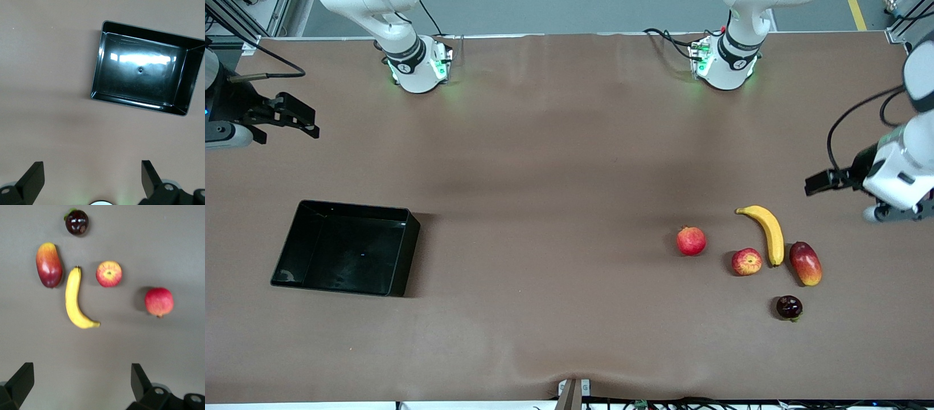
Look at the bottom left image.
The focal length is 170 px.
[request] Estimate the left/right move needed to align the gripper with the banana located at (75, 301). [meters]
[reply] left 0.039
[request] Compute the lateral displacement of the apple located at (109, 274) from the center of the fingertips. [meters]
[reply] right 0.053
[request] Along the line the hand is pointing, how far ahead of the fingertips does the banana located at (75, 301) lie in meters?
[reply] 0.321
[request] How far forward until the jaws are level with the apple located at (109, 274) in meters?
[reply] 0.272
